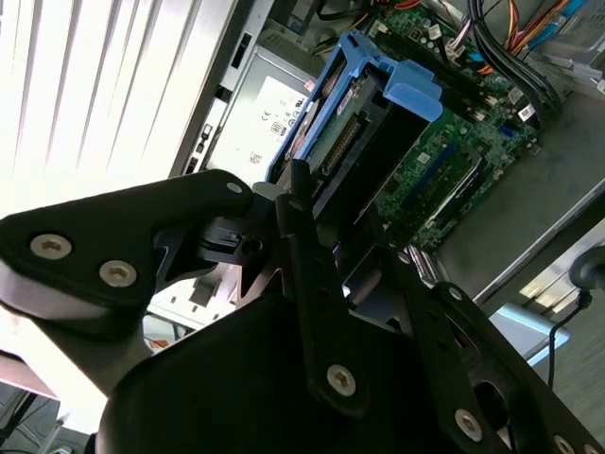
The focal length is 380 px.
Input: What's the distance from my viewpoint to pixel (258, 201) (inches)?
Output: Roughly 4.7 in from the viewpoint.
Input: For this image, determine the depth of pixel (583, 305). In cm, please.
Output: Approximately 56.1 cm.
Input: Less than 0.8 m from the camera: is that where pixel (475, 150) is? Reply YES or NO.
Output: YES
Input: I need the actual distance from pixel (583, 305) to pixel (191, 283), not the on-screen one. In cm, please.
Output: approx 61.6 cm
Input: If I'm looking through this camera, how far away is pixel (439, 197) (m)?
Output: 0.437 m, roughly.
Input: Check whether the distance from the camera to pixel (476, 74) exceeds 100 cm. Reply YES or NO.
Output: NO
